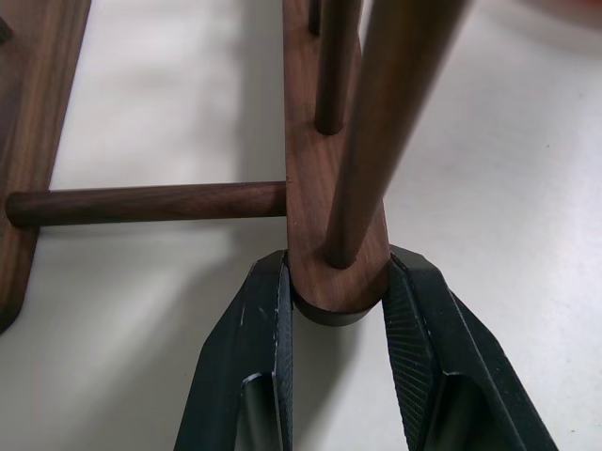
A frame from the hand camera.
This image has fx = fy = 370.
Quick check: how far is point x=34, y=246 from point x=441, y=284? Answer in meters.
0.119 m
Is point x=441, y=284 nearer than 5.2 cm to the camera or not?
nope
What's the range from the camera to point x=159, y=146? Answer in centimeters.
13.4 cm
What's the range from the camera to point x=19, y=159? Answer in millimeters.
115 mm
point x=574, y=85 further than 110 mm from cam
yep
